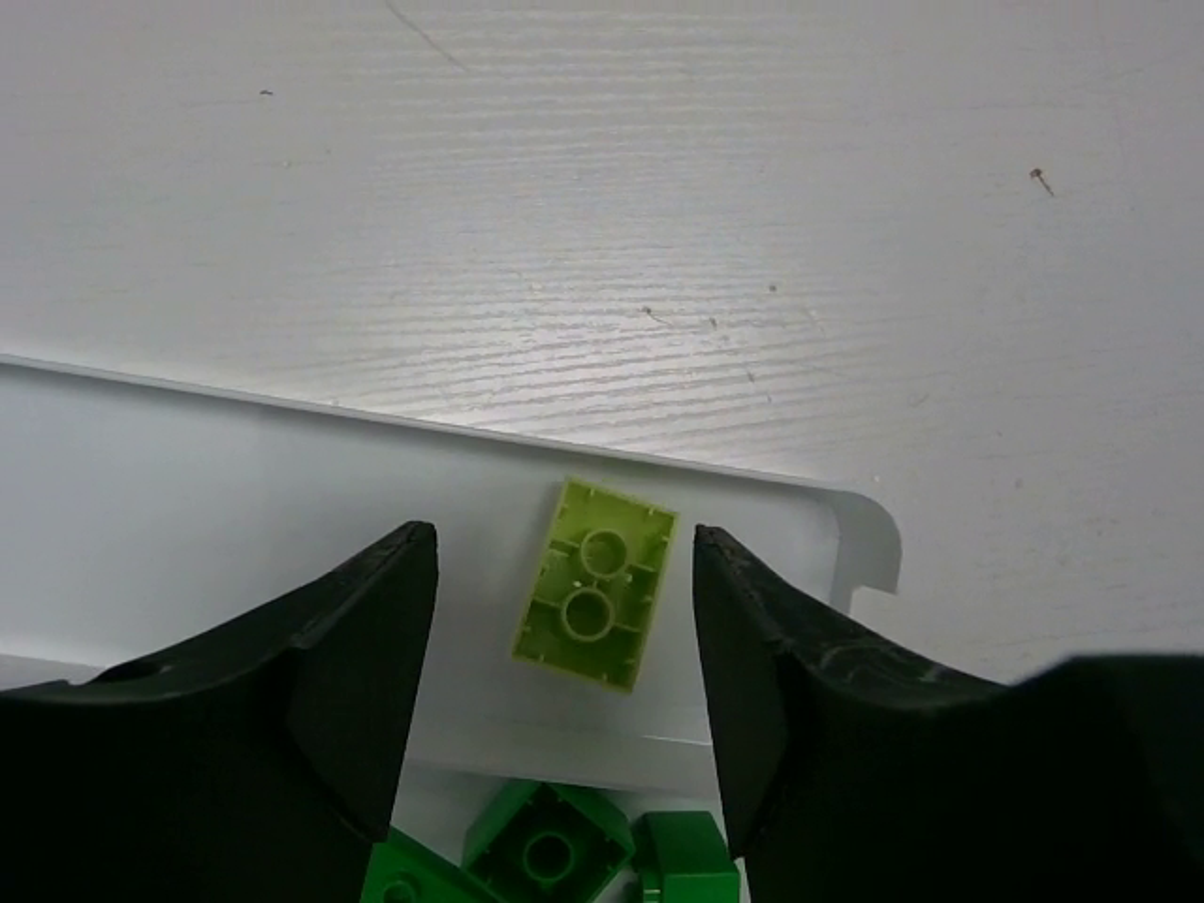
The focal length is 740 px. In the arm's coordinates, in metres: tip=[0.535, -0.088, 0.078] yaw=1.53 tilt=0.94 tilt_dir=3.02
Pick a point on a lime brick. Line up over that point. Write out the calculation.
Lime brick: pixel (593, 612)
Spot straight below the gripper: (551, 532)
Error right in the picture ≈ 0.010 m
Error up in the picture ≈ -0.020 m
Picture right, in the arm's axes = (cos(yaw), sin(yaw)) = (cos(1.53), sin(1.53)) = (0.041, 0.999)
Picture up, in the arm's axes = (-sin(yaw), cos(yaw)) = (-0.999, 0.041)
Move = error right × picture right + error up × picture up = 0.010 × (0.041, 0.999) + (-0.020) × (-0.999, 0.041) = (0.020, 0.009) m
Target = tip + move = (0.535, -0.088) + (0.020, 0.009) = (0.555, -0.079) m
Distance to move = √(0.020² + 0.009²) = 0.022 m
Lined up already (within 0.02 m)? 0.022 ≥ 0.02, so no
